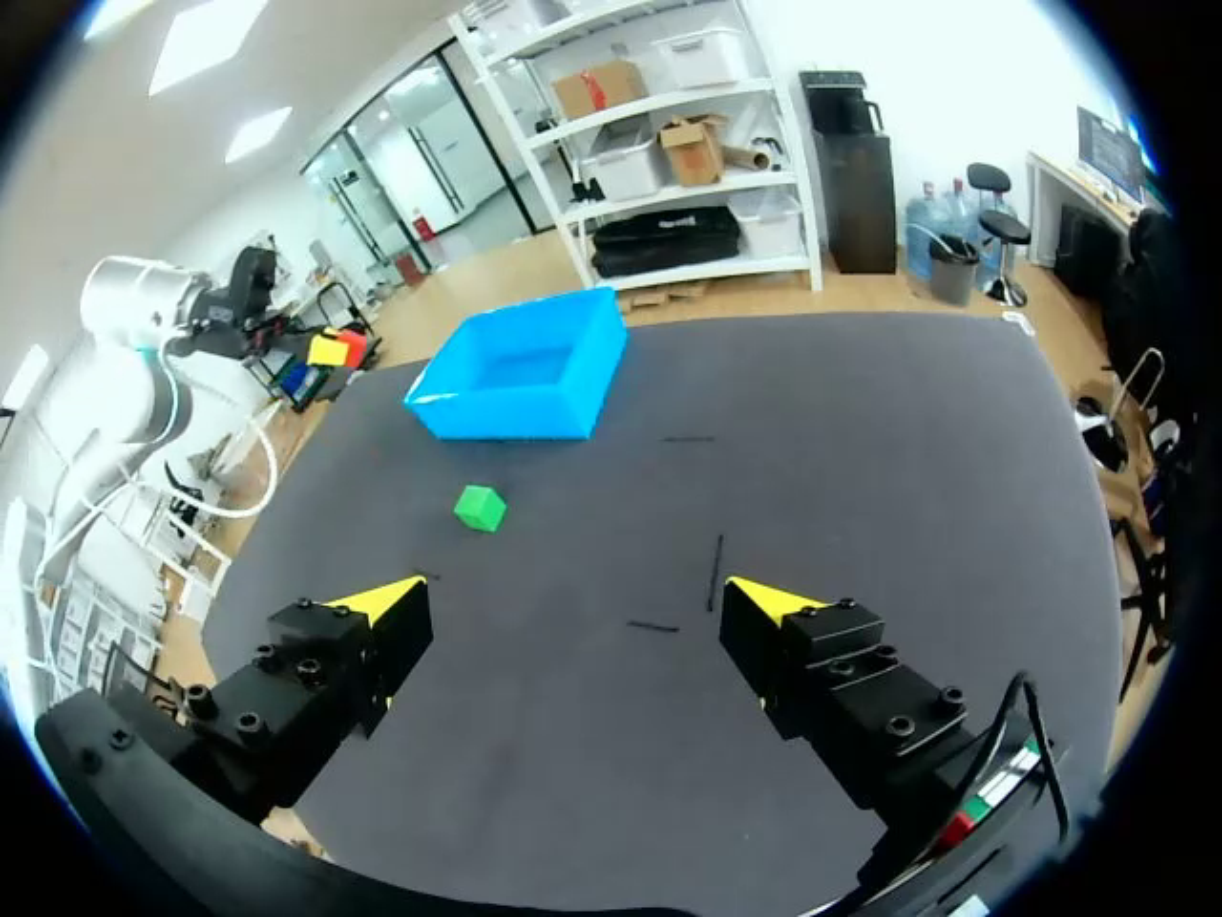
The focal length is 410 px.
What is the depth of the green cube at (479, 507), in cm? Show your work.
Physical span ≈ 4.2 cm
Edge pixels: (461, 498), (502, 519)
Apparent span = √((502 − 461)² + (519 − 498)²) = 46 px
Distance = focal length × physical span ÷ apparent span = 410 × 4.2 ÷ 46 = 37.4 cm
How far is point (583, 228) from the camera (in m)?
1.85
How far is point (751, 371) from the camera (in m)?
0.37
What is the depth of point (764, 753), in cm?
16.7
